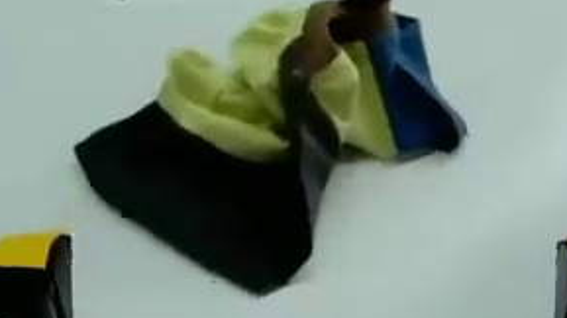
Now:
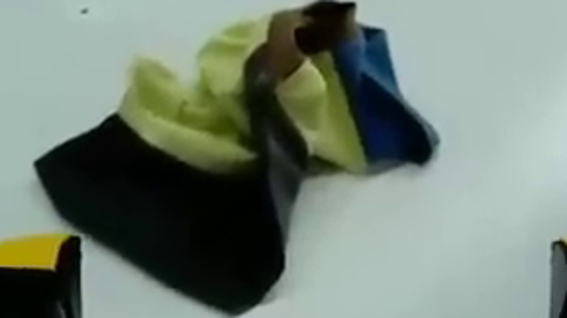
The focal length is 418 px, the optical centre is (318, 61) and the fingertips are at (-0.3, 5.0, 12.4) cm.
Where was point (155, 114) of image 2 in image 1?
[193, 103]
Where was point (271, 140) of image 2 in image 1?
[304, 131]
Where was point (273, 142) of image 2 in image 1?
[305, 133]
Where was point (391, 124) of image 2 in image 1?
[421, 114]
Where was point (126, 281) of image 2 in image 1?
[161, 262]
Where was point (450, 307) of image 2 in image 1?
[466, 296]
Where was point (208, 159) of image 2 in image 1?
[243, 147]
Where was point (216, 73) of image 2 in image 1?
[253, 64]
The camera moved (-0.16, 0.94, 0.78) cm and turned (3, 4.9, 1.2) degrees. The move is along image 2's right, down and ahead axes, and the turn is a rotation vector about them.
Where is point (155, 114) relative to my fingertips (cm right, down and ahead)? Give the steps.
In image 1: (193, 103)
Lens distortion: too large to triangulate
Depth ≈ 24.2 cm
Right of the camera ≈ -10.0 cm
Down from the camera ≈ 3.3 cm
Offset = (right, down, depth) − fingertips = (-10.0, 3.3, 24.2) − (-0.3, 5.0, 12.4) = (-9.7, -1.7, 11.8) cm
If I closed now, would that point be between the fingertips? no
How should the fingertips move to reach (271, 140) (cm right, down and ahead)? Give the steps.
In image 1: (304, 131)
Lens distortion: small
Without the rotation = (304, 131) rotated by (-3, -4.9, -1.2) degrees = (269, 155)
Shift in y = 155 − 140 = 15 px
Pixels from centre = 155 − 61 = 94 px
Depth = (focal length × move down − pixels from centre × move ahead) / shift = (418 × 0.94 − 94 × 0.78) / 15 = (392.92 − 73.32) / 15 = 319.6 / 15 = 21.3 cm
Right of the camera = (x − centre x) × depth / focal length = (271 − 318) × 21.3 / 418 = -2.4 cm
Down from the camera = (y − centre y) × depth / focal length = (140 − 61) × 21.3 / 418 = 4.0 cm
Offset = (right, down, depth) − fingertips = (-2.4, 4.0, 21.3) − (-0.3, 5.0, 12.4) = (-2.1, -1.0, 8.9) cm
If I closed now, would that point be between the fingertips? no
